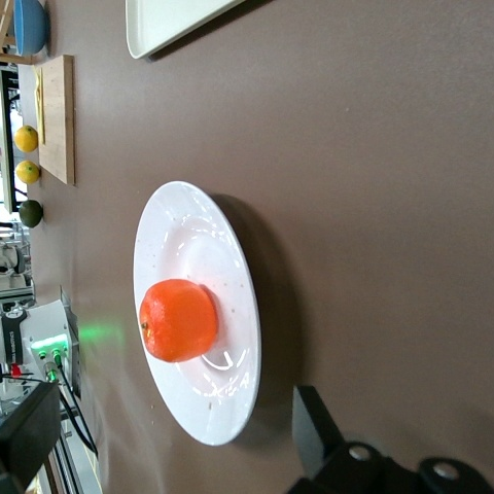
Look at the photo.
**Question:** I need to line up with the orange at pixel (177, 308). How far sideways? [cm]
**Answer:** left by 1 cm

**Question:** Find the distance between the orange at pixel (177, 308) and the camera.
(A) 33 cm (B) 22 cm
**Answer:** A

**Question:** if the hand moves 30 cm straight ahead, does it still fall short of the plate at pixel (186, 241)
(A) No (B) Yes
**Answer:** A

**Question:** aim check on the plate at pixel (186, 241), tolerance 2 cm
(A) No (B) Yes
**Answer:** A

